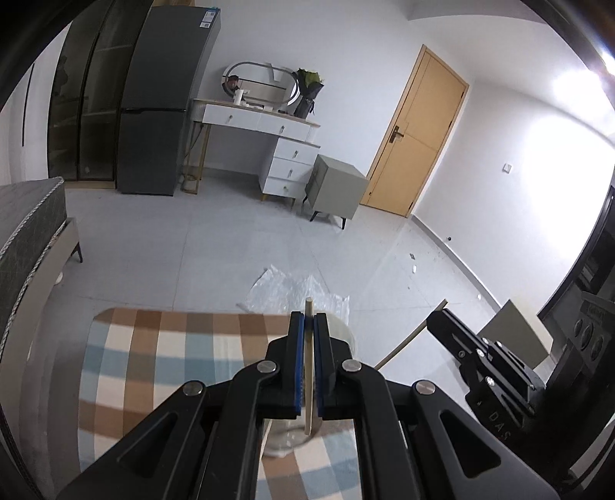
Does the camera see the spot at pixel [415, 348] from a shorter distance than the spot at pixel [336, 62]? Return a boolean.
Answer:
True
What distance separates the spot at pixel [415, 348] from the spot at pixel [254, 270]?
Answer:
~96cm
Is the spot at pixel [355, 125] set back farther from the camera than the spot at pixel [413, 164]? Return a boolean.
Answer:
False
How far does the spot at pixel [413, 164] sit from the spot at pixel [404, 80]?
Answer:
~106cm
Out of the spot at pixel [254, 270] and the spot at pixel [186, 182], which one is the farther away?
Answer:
The spot at pixel [186, 182]
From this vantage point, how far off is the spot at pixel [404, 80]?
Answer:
~176cm
